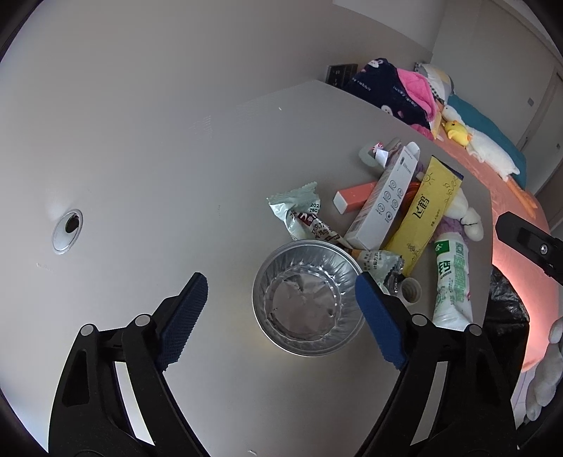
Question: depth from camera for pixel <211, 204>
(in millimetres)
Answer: 211 millimetres.

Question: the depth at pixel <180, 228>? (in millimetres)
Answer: 192 millimetres.

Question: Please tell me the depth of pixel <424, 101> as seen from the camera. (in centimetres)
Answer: 45 centimetres.

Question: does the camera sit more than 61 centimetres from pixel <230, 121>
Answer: No.

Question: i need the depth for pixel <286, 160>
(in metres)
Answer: 0.26 metres.

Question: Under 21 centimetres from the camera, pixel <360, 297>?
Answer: Yes.

